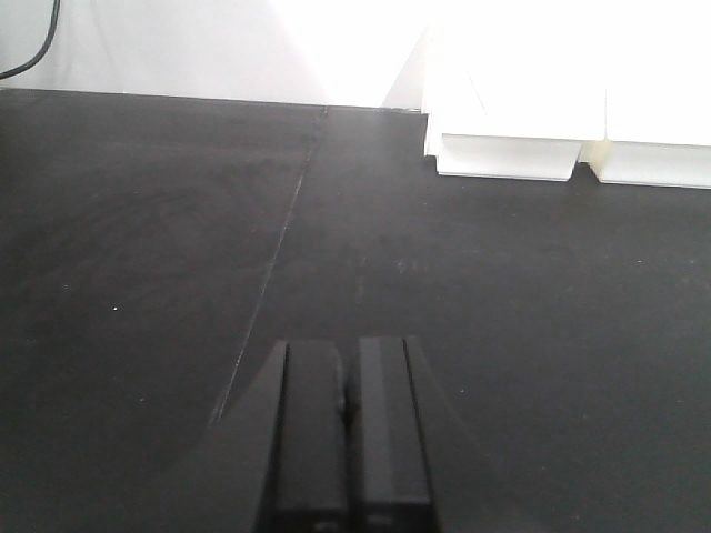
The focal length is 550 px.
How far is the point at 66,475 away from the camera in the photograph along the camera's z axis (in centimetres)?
26.1

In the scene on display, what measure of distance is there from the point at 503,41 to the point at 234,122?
0.339 meters

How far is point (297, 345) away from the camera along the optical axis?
10.9 centimetres

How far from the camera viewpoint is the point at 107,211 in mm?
475

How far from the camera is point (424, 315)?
14.48 inches

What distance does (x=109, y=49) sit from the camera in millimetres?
726

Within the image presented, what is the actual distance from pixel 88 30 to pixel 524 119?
0.561 m

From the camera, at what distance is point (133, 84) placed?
2.451 ft

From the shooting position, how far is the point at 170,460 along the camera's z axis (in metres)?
0.269

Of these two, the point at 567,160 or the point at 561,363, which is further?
the point at 567,160

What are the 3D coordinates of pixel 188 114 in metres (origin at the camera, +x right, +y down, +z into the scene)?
(-0.193, -0.158, 0.684)

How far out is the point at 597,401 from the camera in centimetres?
31.1

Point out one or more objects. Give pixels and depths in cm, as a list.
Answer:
- bench [500,333]: 35.5 cm

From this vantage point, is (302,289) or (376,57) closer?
(302,289)

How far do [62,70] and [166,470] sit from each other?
65.9 centimetres

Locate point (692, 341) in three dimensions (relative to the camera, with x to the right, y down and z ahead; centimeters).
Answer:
(22.7, 6.5, 36.0)

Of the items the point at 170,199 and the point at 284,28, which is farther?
the point at 284,28

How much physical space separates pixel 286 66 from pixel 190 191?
28.7 centimetres
